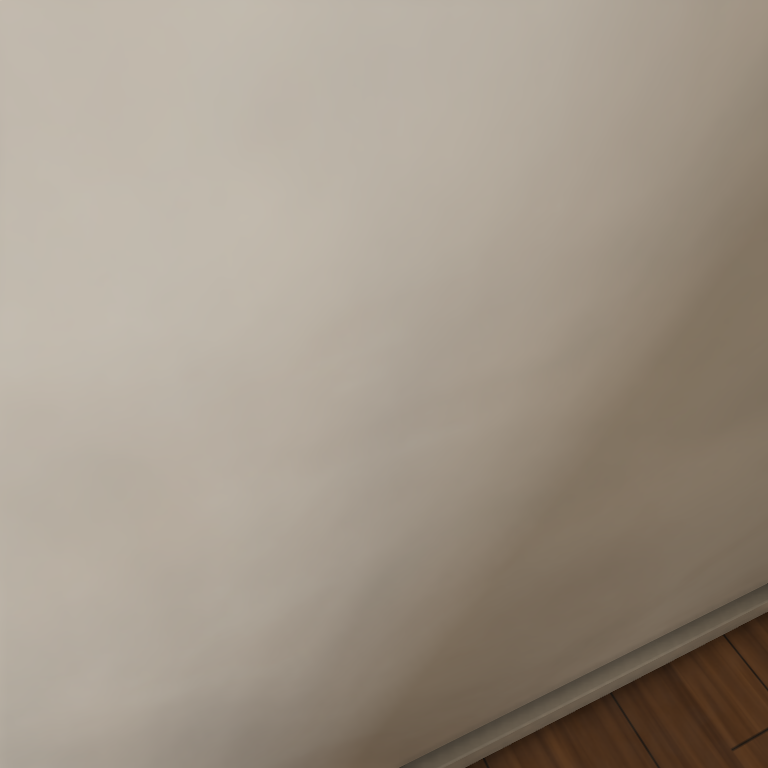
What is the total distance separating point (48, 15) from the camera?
0.215 meters

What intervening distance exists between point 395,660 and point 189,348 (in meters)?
0.549

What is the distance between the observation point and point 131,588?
44.8 centimetres

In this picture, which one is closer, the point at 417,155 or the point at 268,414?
the point at 417,155

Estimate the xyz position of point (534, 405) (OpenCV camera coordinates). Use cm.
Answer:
(11.4, 1.6, 50.1)

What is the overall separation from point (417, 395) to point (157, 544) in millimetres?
194

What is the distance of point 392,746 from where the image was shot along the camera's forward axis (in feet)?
3.275

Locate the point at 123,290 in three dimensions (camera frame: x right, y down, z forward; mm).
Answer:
(-116, -42, 293)

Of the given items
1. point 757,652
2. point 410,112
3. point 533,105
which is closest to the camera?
point 410,112

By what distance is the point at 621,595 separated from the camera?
0.951 m

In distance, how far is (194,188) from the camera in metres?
0.274

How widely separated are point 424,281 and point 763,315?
1.150ft

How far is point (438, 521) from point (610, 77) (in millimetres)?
367

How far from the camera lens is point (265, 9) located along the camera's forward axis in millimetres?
240

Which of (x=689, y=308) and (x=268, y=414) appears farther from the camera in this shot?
(x=689, y=308)

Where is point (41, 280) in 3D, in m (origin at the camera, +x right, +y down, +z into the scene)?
(-0.143, -0.043, 0.274)

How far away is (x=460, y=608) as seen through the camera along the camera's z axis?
725 mm

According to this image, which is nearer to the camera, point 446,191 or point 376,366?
point 446,191

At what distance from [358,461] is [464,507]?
0.493ft

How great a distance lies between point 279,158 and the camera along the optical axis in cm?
28.1

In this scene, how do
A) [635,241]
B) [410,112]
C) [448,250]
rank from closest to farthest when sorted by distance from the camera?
[410,112], [448,250], [635,241]

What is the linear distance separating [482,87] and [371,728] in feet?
2.777

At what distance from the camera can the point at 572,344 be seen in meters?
0.466
